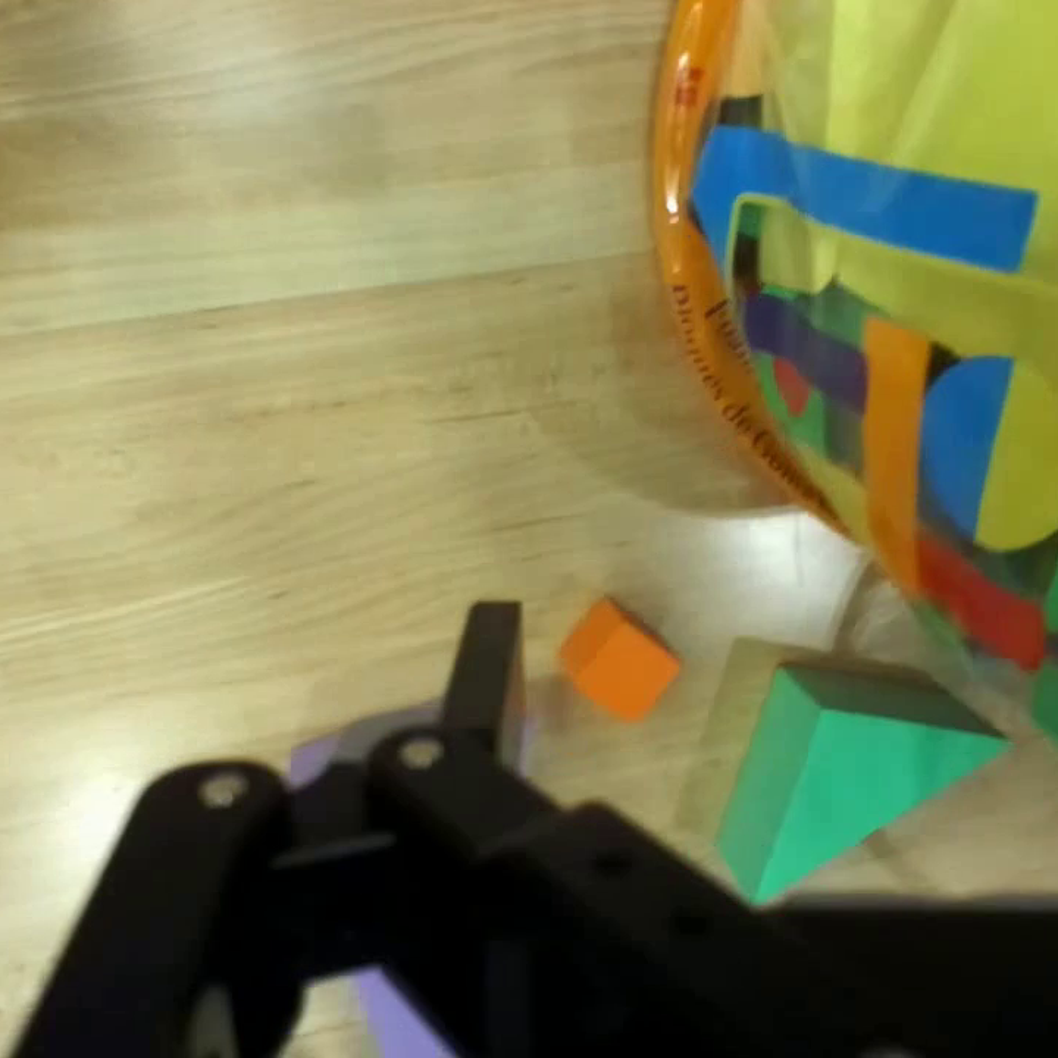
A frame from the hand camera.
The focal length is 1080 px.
the triangular block at (x=864, y=744), width
Give it in centimetres. Leave out the unit. 6.2
The triangular block at (x=864, y=744), length end to end? Give it in centimetres. Leave out the unit. 8.7
